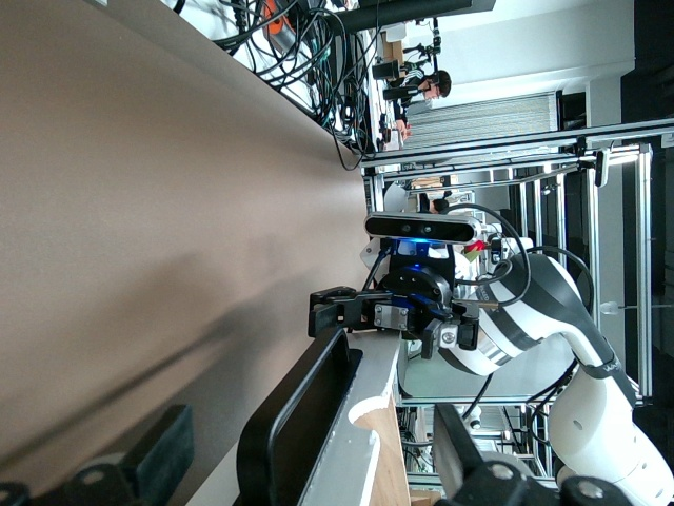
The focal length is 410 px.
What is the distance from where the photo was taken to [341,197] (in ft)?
3.557

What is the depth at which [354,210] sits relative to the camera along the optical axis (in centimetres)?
125.6

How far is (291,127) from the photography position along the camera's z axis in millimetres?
695

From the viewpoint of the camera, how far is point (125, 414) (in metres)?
0.283

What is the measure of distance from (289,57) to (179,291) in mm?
512

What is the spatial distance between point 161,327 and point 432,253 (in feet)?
0.841

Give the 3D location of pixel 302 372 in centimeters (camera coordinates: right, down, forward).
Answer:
(-2.0, 6.0, 21.4)

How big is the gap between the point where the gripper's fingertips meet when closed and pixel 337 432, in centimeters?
6.2

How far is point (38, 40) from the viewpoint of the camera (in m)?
0.238

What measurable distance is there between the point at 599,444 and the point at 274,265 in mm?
485

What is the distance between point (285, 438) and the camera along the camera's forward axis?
0.193m

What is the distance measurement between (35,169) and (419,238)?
0.303m

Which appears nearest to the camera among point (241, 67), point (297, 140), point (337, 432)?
point (337, 432)

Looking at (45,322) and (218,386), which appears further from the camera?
(218,386)

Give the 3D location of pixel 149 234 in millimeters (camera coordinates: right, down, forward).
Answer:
(-151, -18, 321)

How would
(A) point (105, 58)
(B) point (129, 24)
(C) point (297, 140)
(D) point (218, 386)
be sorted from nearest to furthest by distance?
(A) point (105, 58) < (B) point (129, 24) < (D) point (218, 386) < (C) point (297, 140)

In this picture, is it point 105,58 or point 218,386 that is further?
point 218,386

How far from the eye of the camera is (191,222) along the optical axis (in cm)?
37.9

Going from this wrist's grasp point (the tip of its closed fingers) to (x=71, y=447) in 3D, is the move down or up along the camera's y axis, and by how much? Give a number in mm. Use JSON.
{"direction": "down", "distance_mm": 50}

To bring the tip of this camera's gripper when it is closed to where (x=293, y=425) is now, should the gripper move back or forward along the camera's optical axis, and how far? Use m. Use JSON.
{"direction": "forward", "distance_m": 0.038}

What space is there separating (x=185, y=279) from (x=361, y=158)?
1.122 m

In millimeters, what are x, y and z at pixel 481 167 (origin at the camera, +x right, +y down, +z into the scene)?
(675, -432, 1941)

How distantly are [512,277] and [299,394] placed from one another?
1.273 feet

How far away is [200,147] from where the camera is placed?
0.405 m

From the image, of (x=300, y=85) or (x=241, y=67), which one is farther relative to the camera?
(x=300, y=85)

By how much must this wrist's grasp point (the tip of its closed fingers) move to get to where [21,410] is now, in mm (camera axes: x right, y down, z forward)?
(-158, 18, 49)

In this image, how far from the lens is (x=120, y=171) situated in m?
0.295
